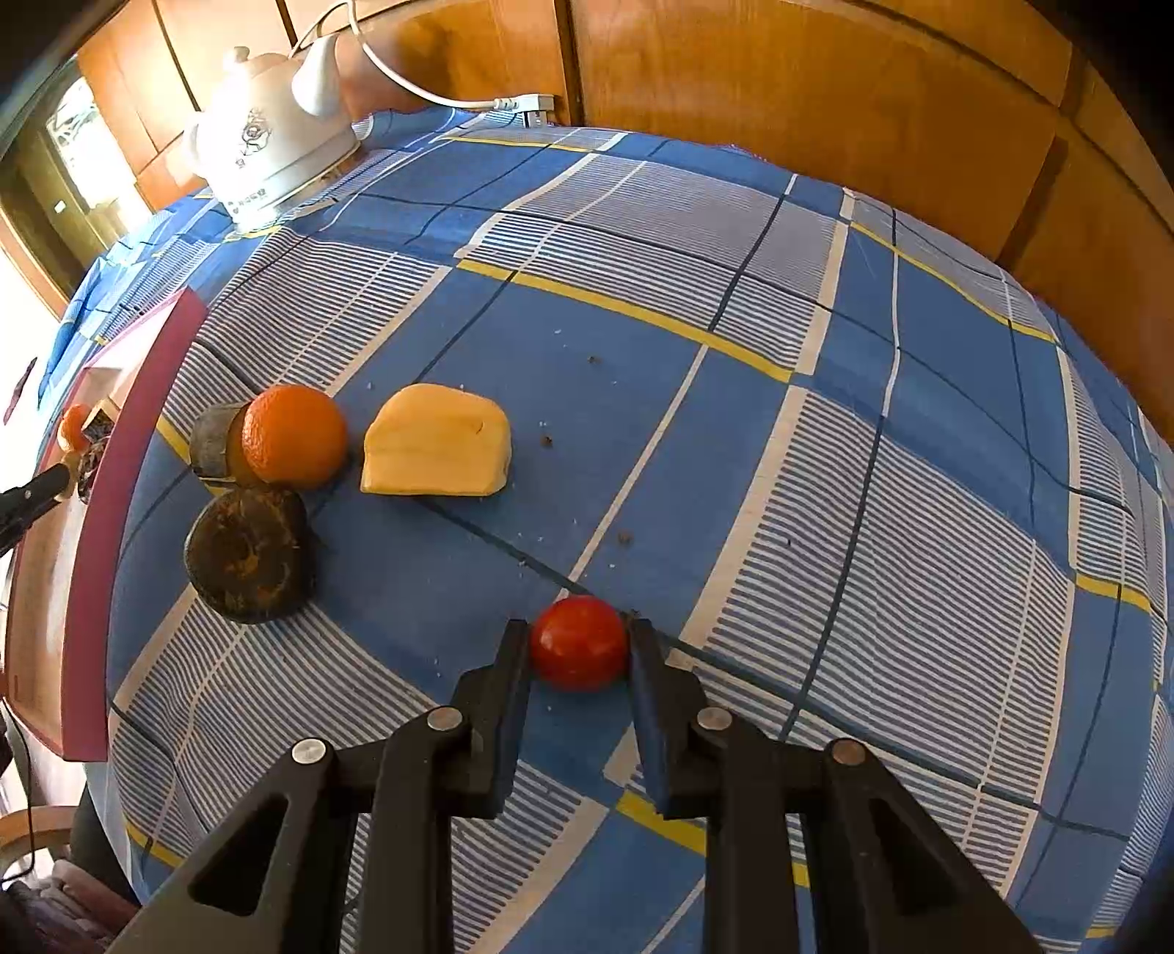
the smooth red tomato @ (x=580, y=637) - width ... 2.5 cm
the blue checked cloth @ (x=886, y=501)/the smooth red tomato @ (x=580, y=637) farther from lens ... The blue checked cloth
